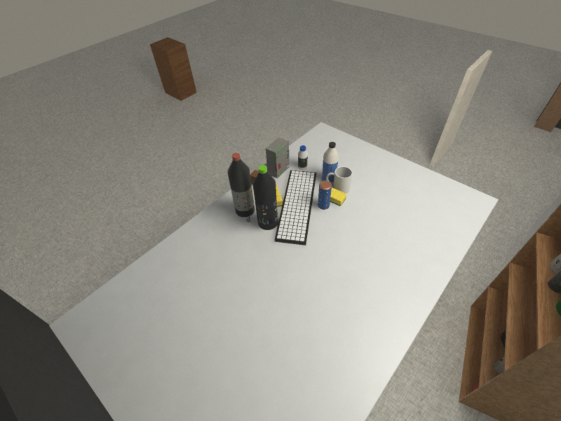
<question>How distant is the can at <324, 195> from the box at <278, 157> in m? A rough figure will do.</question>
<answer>0.3 m.</answer>
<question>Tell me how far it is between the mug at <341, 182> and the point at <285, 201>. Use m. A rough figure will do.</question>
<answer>0.3 m.</answer>
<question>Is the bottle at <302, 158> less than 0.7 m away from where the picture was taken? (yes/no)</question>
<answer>No.</answer>
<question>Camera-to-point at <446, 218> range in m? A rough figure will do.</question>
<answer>1.4 m.</answer>
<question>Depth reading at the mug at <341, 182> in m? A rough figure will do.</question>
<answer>1.5 m.</answer>
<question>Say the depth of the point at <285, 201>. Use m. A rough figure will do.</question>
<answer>1.5 m.</answer>
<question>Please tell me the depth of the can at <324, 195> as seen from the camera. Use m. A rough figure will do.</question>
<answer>1.4 m.</answer>
